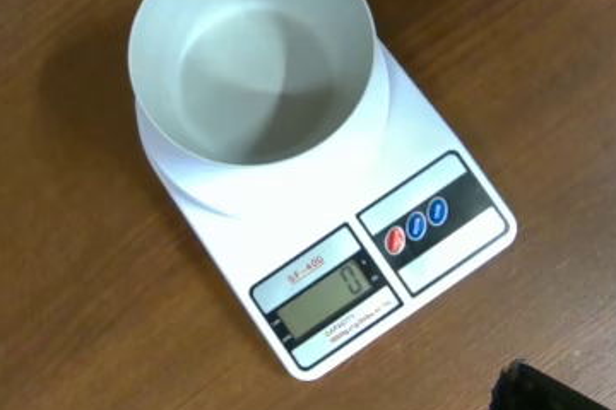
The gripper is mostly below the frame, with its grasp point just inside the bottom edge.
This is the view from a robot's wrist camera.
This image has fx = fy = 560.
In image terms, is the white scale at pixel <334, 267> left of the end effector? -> No
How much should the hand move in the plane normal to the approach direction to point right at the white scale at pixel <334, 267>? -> 52 mm to the right and 101 mm down
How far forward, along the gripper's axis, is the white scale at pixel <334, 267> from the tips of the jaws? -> 190 mm
